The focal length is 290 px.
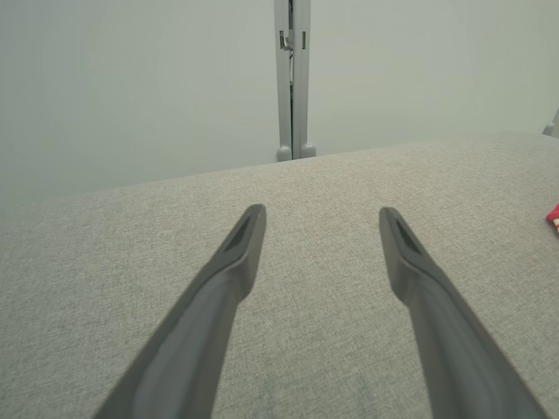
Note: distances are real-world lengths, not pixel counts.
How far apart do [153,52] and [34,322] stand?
20.99 inches

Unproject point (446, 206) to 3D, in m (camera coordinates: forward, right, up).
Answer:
(0.268, 0.169, 0.003)

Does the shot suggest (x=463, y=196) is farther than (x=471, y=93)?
No

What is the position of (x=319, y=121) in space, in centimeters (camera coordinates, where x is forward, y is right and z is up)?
(72.8, 10.5, 23.1)

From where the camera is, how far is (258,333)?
0.573ft

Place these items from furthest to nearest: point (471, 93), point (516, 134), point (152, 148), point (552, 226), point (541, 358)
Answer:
point (471, 93) → point (152, 148) → point (516, 134) → point (552, 226) → point (541, 358)

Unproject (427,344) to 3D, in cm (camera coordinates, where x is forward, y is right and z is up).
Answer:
(6.5, 3.6, -3.3)

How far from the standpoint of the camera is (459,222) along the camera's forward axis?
24.7 cm

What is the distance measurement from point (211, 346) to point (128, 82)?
647 millimetres

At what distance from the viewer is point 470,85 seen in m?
0.777

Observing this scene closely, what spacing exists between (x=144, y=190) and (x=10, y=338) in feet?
0.583

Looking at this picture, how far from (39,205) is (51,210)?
0.025 m

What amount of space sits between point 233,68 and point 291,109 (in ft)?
0.552

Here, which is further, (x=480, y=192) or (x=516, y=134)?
(x=516, y=134)

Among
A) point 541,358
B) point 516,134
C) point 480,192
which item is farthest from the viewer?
point 516,134

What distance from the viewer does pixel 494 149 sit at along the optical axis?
1.319 feet

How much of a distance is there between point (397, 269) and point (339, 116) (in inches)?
28.09

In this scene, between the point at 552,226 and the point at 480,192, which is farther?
the point at 480,192

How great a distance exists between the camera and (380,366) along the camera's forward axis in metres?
0.154

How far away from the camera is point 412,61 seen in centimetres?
69.2

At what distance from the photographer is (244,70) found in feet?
2.028

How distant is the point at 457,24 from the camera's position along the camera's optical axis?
66.3 centimetres

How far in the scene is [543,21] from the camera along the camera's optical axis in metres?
0.710
